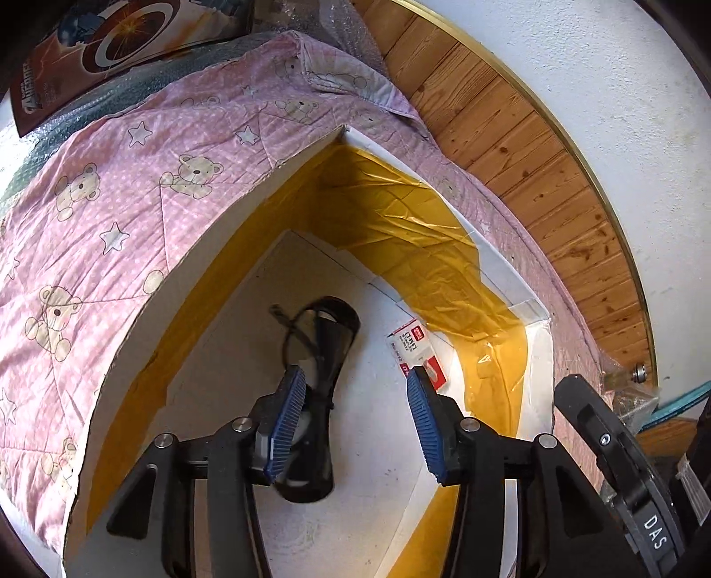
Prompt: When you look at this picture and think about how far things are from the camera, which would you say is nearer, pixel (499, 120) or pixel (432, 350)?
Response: pixel (432, 350)

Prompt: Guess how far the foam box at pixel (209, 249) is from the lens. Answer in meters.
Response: 0.093 meters

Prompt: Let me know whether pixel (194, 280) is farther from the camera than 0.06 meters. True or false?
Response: true

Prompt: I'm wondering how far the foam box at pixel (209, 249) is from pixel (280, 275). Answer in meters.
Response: 0.122 meters

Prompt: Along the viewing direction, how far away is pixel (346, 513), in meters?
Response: 0.172 meters

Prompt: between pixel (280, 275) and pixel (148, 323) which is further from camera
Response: pixel (280, 275)

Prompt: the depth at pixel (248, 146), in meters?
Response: 0.251 meters

